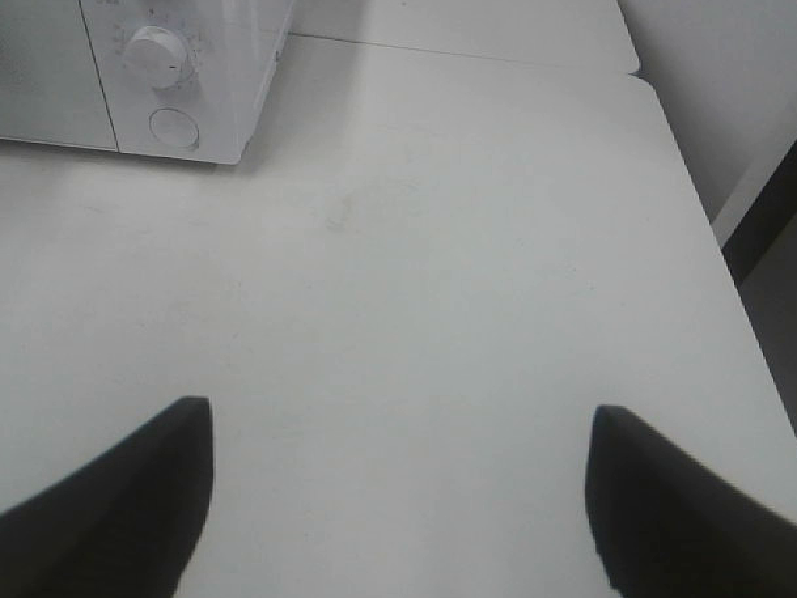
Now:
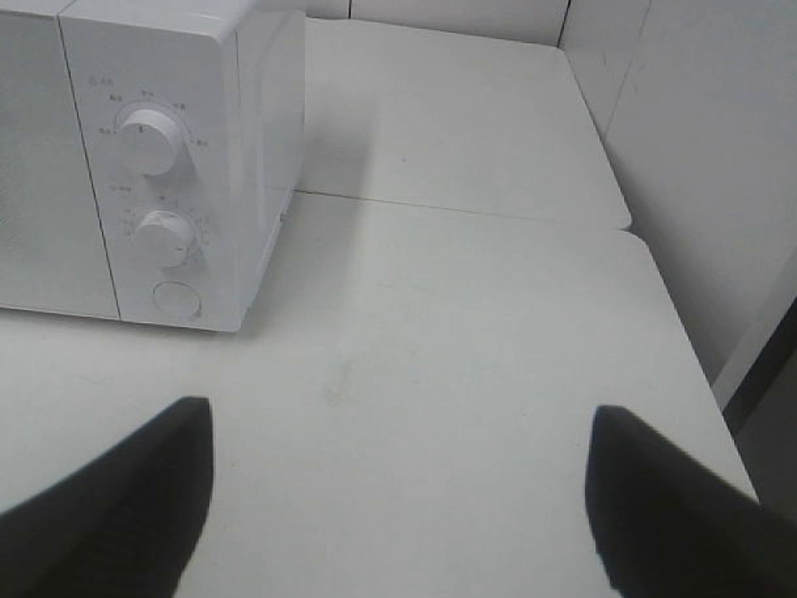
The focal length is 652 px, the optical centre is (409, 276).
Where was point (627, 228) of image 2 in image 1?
[635, 72]
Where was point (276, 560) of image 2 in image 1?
[285, 364]
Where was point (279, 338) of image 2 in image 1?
[279, 173]
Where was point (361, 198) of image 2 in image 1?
[359, 41]
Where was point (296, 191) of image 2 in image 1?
[291, 34]
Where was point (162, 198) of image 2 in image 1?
[152, 10]
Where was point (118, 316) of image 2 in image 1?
[116, 147]
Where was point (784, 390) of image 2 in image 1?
[781, 255]
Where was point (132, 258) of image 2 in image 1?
[126, 81]
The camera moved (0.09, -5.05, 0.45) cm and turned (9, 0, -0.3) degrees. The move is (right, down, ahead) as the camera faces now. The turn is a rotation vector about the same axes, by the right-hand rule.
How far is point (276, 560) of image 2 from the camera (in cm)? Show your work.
In image 1: (285, 364)
Lens distortion: small
With the camera's turn undone = (285, 364) rotated by (-9, 0, 0.3) degrees = (280, 471)
Disparity in y = 471 - 560 = -89 px
Pixels from centre = 471 - 276 = 195 px
Depth = (focal length * move down - pixels from centre * move ahead) / disparity = (652 * (-5.05) - 195 * 0.45) / (-89) = (-3292.6 - 87.75) / (-89) = -3380.35 / (-89) = 38.0 cm
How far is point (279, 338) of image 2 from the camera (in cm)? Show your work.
In image 1: (279, 173)
Lens distortion: small
With the camera's turn undone = (279, 173) rotated by (-9, 0, 0.3) degrees = (281, 276)
Disparity in y = 276 - 338 = -62 px
Pixels from centre = 276 - 276 = 0 px
Depth = (focal length * move down - pixels from centre * move ahead) / disparity = (652 * (-5.05) - 0 * 0.45) / (-62) = (-3292.6 - 0) / (-62) = -3292.6 / (-62) = 53.1 cm
